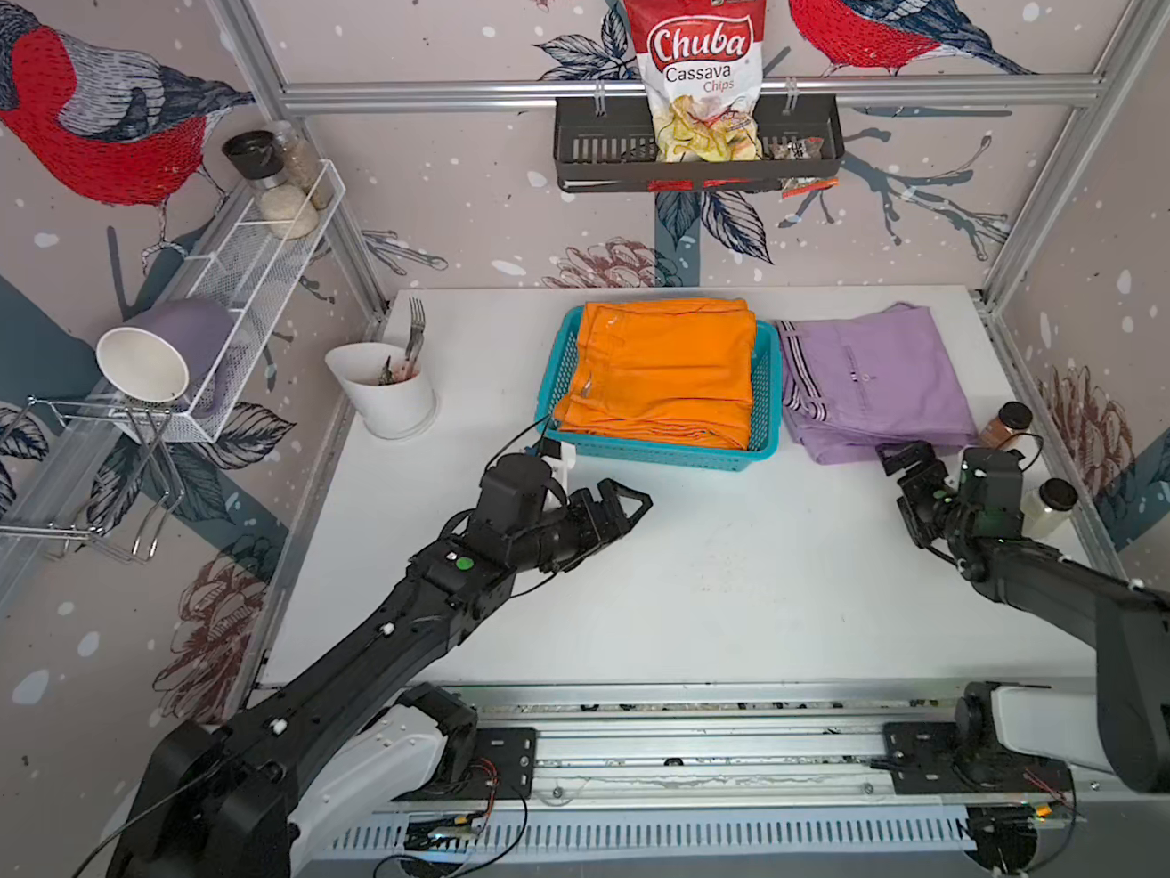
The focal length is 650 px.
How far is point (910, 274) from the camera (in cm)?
125.8
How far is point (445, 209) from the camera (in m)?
1.138
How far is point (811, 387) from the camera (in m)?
1.056
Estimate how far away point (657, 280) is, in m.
1.262
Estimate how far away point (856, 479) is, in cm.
100.4
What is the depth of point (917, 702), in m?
0.813
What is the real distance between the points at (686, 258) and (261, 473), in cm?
78.2
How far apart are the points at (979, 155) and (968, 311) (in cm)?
29.0
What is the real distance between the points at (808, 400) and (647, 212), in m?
0.436
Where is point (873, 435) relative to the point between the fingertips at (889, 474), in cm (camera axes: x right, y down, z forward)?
0.9, -4.2, 9.8
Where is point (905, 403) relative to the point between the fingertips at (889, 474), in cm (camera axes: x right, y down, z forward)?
6.7, -9.2, 11.3
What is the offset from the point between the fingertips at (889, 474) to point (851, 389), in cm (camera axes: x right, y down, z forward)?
-1.8, -11.5, 12.2
